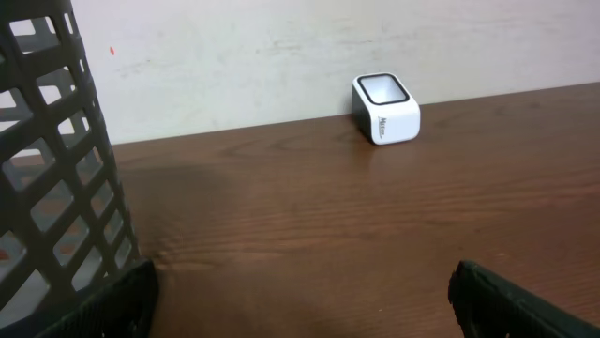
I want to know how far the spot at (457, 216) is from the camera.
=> 346mm.
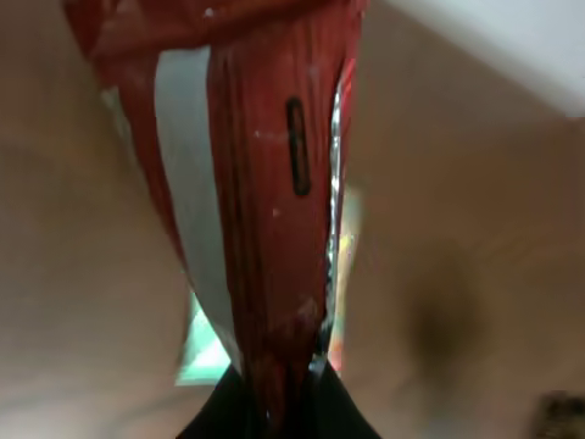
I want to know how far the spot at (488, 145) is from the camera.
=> 624mm.
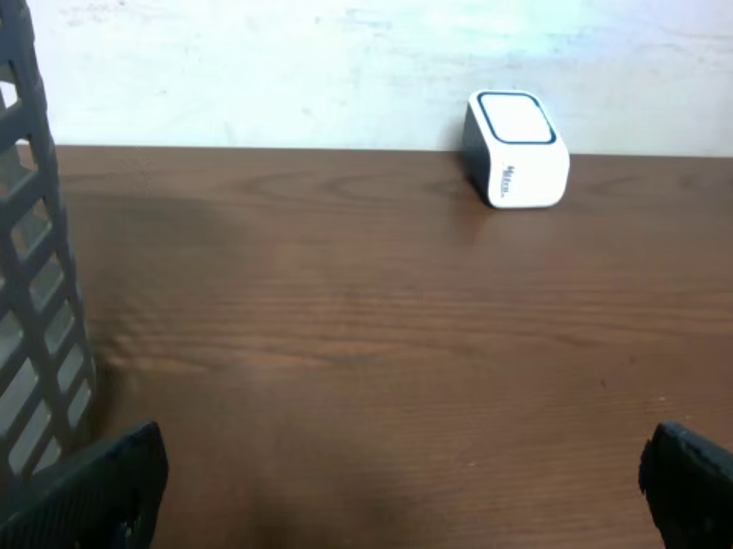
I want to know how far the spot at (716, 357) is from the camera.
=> 338mm.
